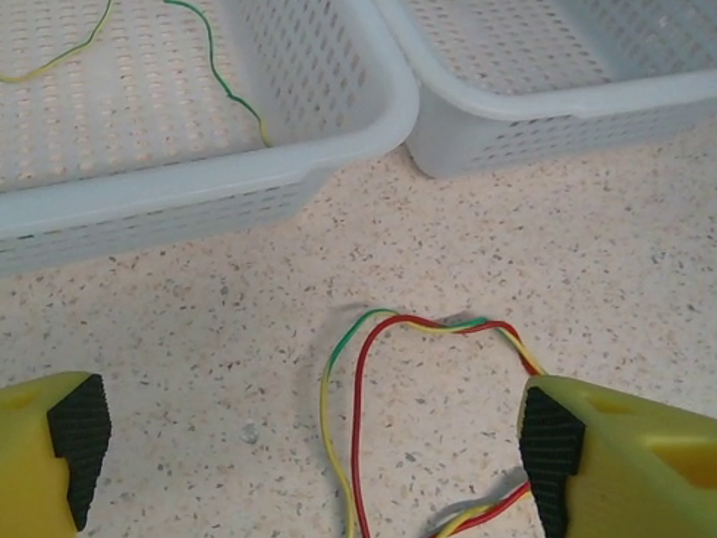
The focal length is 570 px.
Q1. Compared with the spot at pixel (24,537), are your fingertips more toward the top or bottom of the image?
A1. top

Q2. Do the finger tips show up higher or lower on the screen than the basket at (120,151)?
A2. lower

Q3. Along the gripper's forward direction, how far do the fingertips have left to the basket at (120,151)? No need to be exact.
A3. 23 centimeters

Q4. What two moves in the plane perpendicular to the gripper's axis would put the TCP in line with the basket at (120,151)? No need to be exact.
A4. 11 centimeters left; 5 centimeters down

